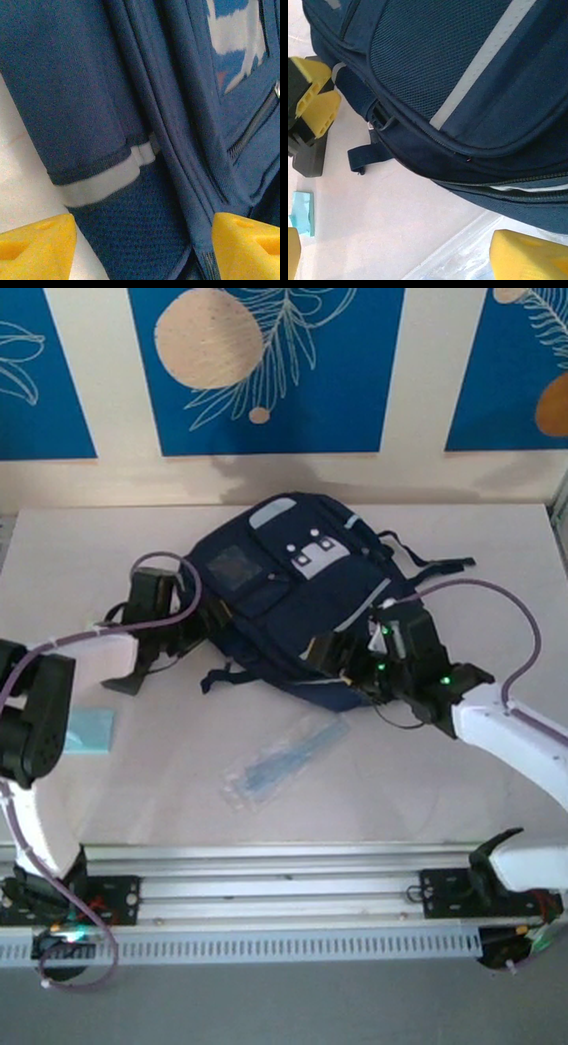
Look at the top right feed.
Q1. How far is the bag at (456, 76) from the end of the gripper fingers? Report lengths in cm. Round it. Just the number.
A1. 11

